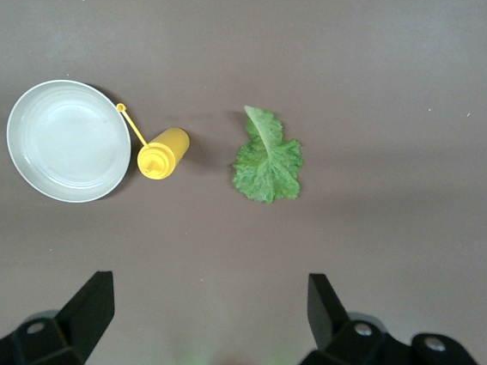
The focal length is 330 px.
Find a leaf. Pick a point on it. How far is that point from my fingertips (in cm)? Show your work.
Where the fingertips would meet: pixel (213, 281), depth ≈ 16.4 cm
Leaf: pixel (269, 162), depth ≈ 53.3 cm
Ahead = object depth - fingertip depth = 53.3 - 16.4 = 36.9 cm
Right of the fingertips ≈ 6.4 cm
Down from the fingertips ≈ -5.6 cm
Distance = sqrt(ahead^2 + right^2 + down^2) = sqrt(36.9^2 + 6.4^2 + (-5.6)^2) = 37.9 cm
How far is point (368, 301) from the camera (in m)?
0.610
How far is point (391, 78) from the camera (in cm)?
52.1
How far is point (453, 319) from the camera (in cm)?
61.7
